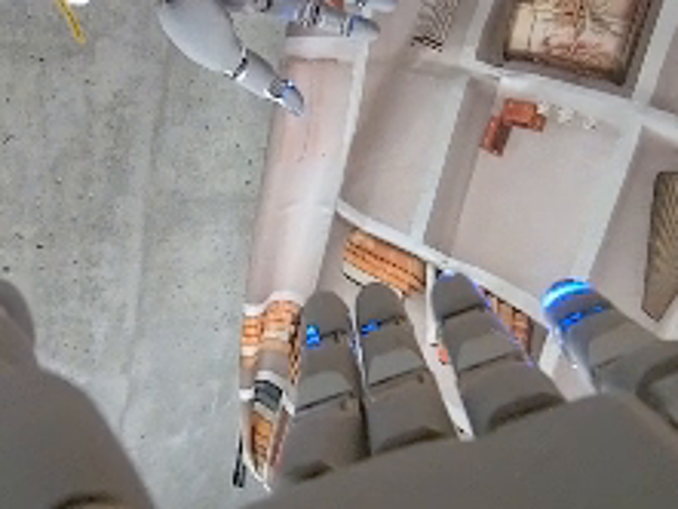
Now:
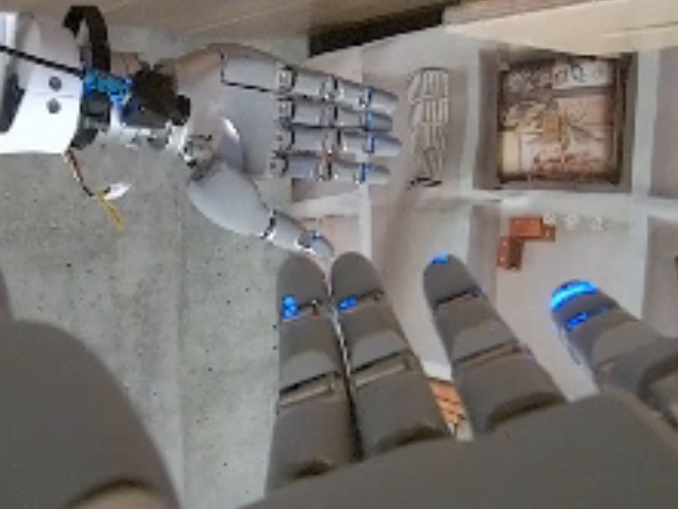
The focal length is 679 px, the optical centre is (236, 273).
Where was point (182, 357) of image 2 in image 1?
[151, 176]
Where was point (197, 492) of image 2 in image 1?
[150, 310]
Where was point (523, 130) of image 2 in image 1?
[540, 6]
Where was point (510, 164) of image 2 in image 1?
[519, 40]
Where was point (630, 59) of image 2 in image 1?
out of view
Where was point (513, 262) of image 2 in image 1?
[497, 145]
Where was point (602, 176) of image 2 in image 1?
[608, 73]
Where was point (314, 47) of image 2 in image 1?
out of view
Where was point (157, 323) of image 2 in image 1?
[130, 138]
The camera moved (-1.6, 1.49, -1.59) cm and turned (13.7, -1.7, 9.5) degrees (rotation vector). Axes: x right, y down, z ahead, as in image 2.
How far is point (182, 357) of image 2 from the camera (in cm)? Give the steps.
Match in image 1: (151, 176)
Lens distortion: small, but non-square pixels can throw off triangulation
Estimated depth: about 107.4 cm
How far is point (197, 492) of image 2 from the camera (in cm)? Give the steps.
Match in image 1: (150, 310)
Lens distortion: small, but non-square pixels can throw off triangulation
Estimated depth: about 112.4 cm
